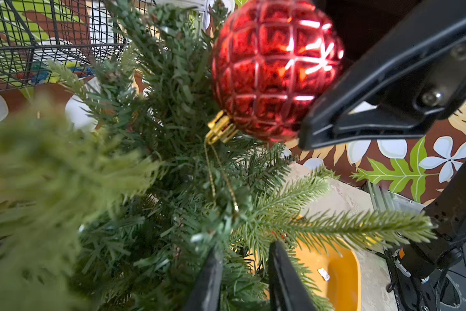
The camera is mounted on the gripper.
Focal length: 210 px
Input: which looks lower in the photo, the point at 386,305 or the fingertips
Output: the point at 386,305
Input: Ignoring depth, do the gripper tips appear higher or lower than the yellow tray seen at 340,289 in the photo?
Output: higher
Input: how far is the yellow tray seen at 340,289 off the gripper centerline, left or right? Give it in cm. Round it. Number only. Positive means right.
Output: 18
